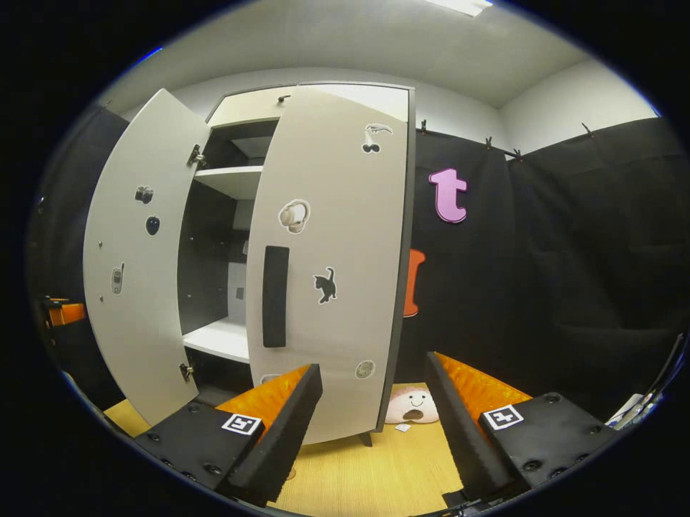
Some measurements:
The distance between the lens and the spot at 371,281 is 38.2 centimeters.
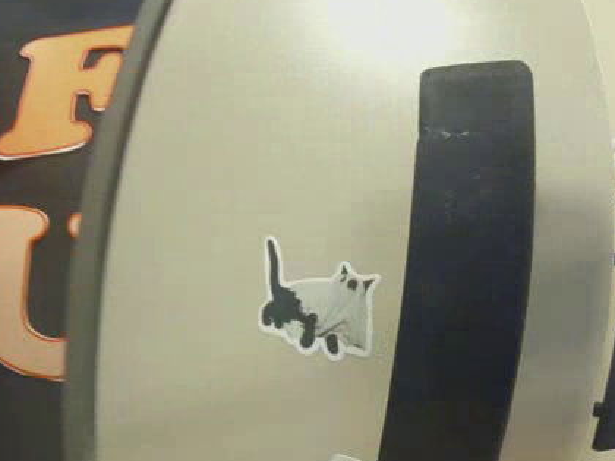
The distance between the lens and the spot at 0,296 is 64.9 centimeters.
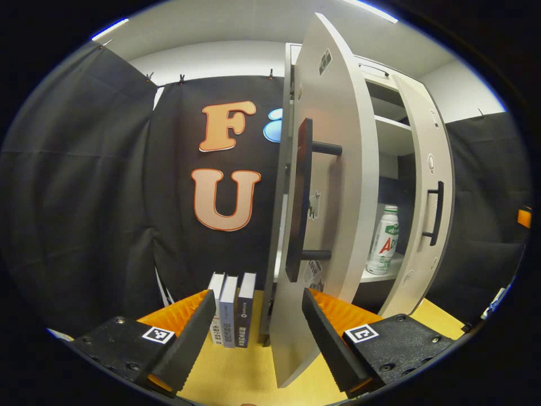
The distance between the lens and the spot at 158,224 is 73.3 centimeters.
